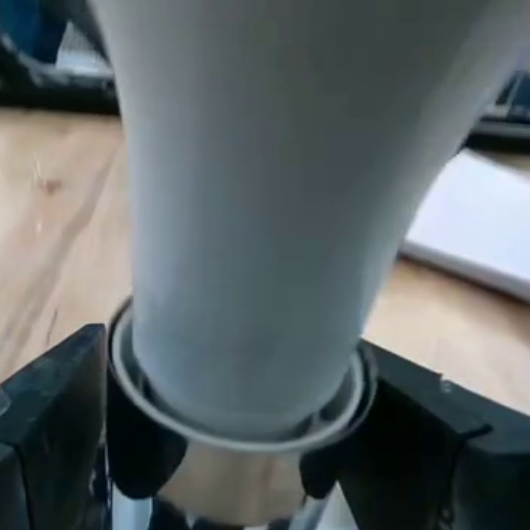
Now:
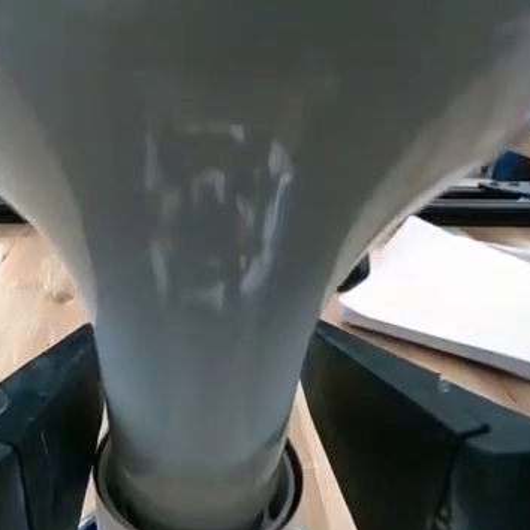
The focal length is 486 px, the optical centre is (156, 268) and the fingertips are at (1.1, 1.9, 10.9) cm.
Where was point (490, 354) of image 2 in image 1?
[511, 280]
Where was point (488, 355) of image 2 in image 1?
[510, 282]
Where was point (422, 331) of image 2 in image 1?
[447, 251]
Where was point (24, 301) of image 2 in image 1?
[11, 188]
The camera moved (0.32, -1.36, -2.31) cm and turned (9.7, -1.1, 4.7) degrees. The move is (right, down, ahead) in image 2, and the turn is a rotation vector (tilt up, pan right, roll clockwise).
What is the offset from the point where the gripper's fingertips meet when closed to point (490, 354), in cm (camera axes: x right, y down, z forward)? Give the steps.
Match in image 1: (511, 280)
Lens distortion: small
Without the rotation = (511, 280) rotated by (-9.7, 1.1, -4.7) degrees = (534, 333)
Parallax in x = 534 − 490 = 44 px
Pixels from centre = 534 − 156 = 378 px
Depth = (focal length × move right − pixels from centre × move ahead) / parallax = (486 × 0.32 − 378 × (-2.31)) / 44 = (155.52 − (-873.18)) / 44 = 1028.7 / 44 = 23.4 cm
Right of the camera ≈ 16.3 cm
Down from the camera ≈ 4.2 cm
From the fingertips = (right, down, depth) − fingertips = (16.3, 4.2, 23.4) − (1.1, 1.9, 10.9) = (15.2, 2.3, 12.5) cm
Between the fingers? no
